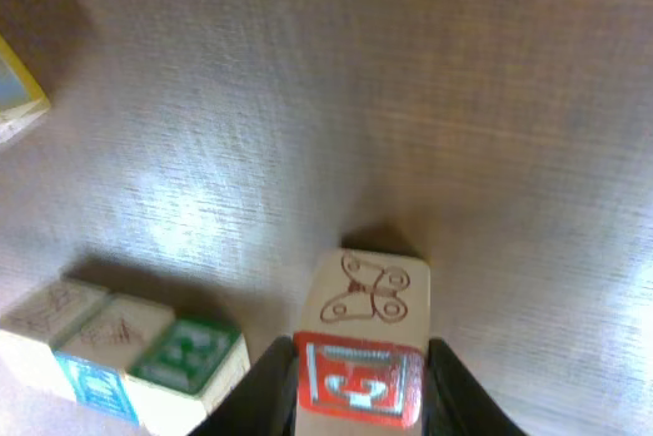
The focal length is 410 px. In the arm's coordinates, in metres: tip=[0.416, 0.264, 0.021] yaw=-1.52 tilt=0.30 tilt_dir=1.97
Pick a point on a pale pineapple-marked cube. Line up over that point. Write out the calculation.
Pale pineapple-marked cube: pixel (31, 327)
Spot straight below the gripper: (357, 358)
Gap right in the image ≈ -0.127 m
Gap up in the image ≈ -0.035 m, after correcting for the viewing angle (in raw pixels, the point is above the landing spot)
Image right, in the arm's axes = (cos(yaw), sin(yaw)) = (cos(-1.52), sin(-1.52)) = (0.051, -0.999)
Image up, in the arm's axes = (-sin(yaw), cos(yaw)) = (0.999, 0.051)
Move = gap right × image right + gap up × image up = -0.127 × (0.051, -0.999) + (-0.035) × (0.999, 0.051) = (-0.041, 0.125) m
Goal = tip + move = (0.416, 0.264) + (-0.041, 0.125) = (0.375, 0.389) m
Length of the move = √((-0.041)² + 0.125²) = 0.132 m
Lined up before the move (within 0.02 m)? 0.132 ≥ 0.02, so no
